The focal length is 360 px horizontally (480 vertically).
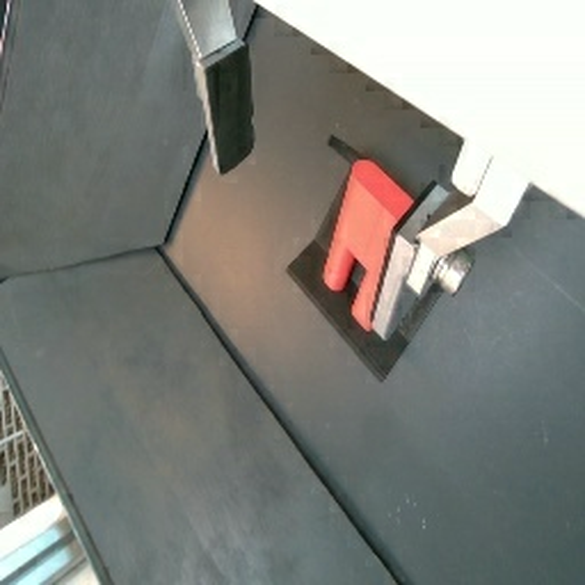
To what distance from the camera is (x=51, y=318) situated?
442 millimetres

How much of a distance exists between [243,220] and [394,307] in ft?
1.026

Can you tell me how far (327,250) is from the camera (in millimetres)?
357

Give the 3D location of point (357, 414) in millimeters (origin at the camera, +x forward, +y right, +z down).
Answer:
(363, 73, 94)

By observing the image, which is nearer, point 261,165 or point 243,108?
point 243,108

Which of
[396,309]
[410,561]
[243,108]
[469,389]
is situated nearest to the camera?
[396,309]

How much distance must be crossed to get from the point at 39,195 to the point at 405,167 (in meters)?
0.420

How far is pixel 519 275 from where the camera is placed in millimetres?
286

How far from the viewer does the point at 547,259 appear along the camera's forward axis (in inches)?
10.87

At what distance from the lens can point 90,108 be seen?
0.397 metres

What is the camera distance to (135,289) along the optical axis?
457 millimetres

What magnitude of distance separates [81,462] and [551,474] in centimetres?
44.7

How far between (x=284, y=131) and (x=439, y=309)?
0.206m

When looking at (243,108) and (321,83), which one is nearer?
(243,108)

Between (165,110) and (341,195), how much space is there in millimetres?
217

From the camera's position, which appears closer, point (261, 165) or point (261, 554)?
point (261, 554)

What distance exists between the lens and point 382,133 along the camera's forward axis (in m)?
0.329

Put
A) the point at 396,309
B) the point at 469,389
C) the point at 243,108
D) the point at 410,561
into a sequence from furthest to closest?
the point at 410,561 → the point at 469,389 → the point at 243,108 → the point at 396,309

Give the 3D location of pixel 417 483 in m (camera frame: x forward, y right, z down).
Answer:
(0.339, 0.125, 0.137)

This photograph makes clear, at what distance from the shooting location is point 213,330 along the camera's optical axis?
0.446 metres

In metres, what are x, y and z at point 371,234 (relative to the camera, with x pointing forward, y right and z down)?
(0.270, 0.065, -0.033)

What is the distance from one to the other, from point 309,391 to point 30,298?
366mm

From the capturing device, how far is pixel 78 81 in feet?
1.260
